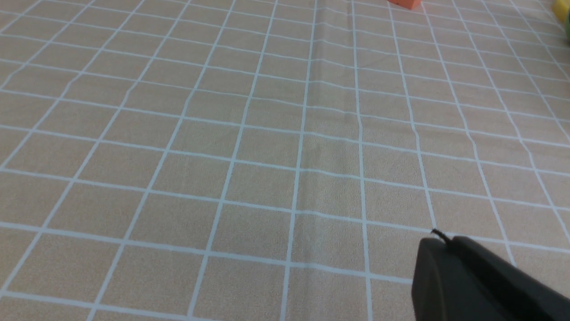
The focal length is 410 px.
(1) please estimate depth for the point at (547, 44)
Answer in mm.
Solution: The camera is 545 mm from the point at (547, 44).
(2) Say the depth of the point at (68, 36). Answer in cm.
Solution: Depth: 38.5 cm.
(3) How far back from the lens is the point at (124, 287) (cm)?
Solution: It's 21.3 cm away.
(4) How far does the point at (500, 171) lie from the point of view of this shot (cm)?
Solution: I'd say 33.1 cm.
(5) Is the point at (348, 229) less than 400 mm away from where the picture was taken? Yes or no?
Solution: Yes.
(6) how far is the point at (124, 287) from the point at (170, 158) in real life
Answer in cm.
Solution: My estimate is 10.1 cm.
